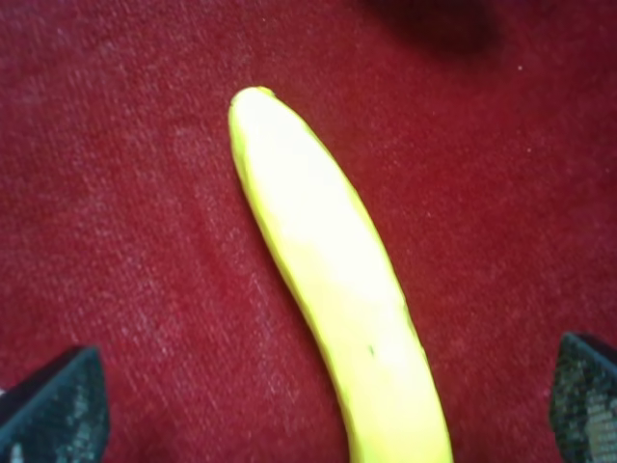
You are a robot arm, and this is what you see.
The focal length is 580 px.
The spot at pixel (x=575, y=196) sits 8.7 in from the camera.
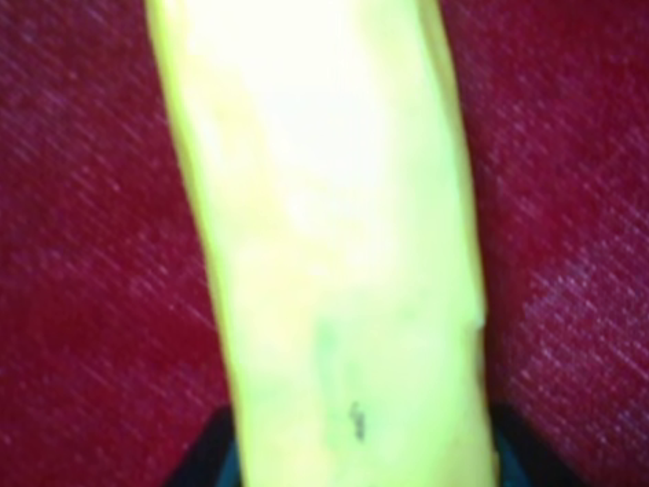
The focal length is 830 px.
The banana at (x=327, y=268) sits 3.6 in from the camera.
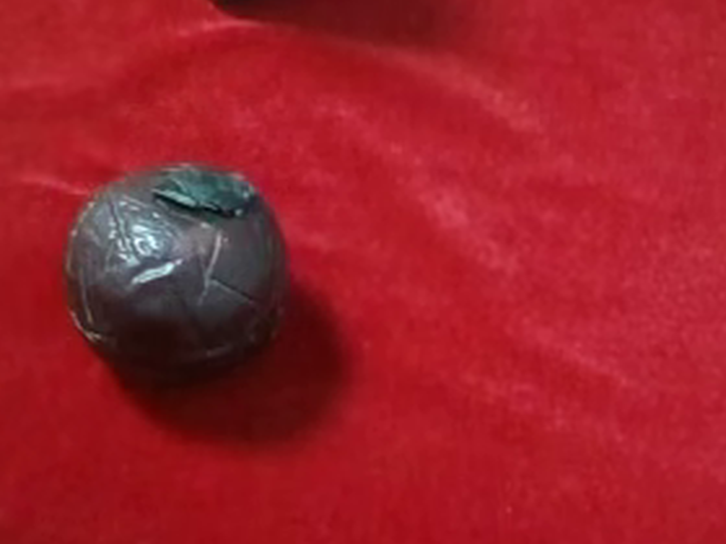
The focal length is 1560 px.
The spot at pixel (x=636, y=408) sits 17.0 in from the camera.
